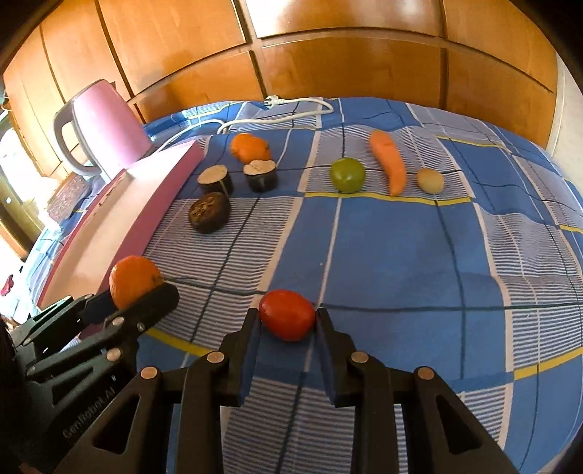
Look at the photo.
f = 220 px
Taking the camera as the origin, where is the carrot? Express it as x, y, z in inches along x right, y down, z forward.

(4.0, -4.2, 7.8)

